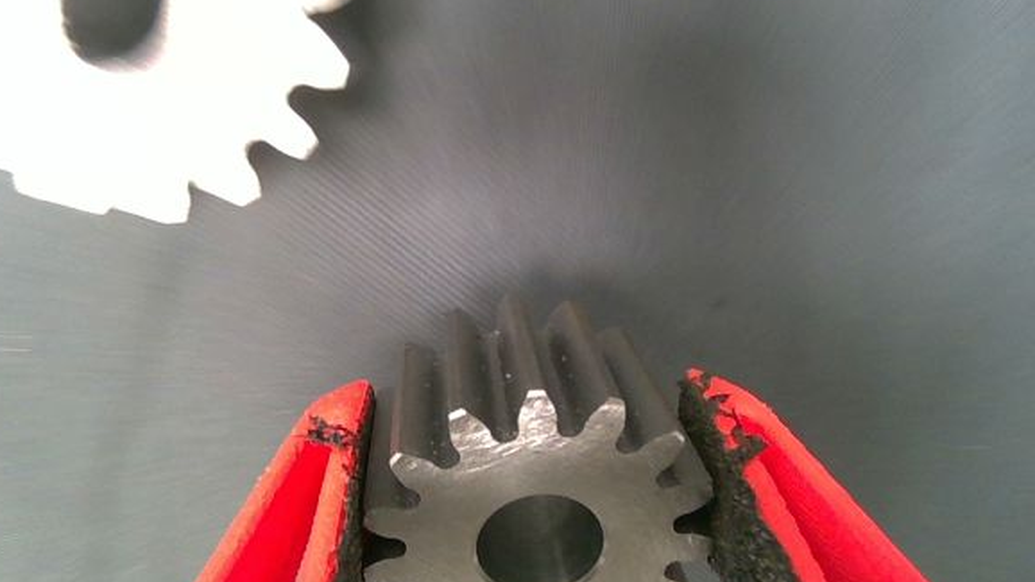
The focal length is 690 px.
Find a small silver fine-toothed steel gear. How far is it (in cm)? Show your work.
Position in the image: (536, 479)
Endpoints: (369, 478), (708, 478)
Size in pixels = 708 - 369 = 339 px
True size ≈ 3.8 cm
Depth = focal length × true size / size in pixels = 690 × 3.8 / 339 = 7.7 cm
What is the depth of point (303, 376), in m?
0.120
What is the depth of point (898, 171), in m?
0.118
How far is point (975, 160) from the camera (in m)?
0.119
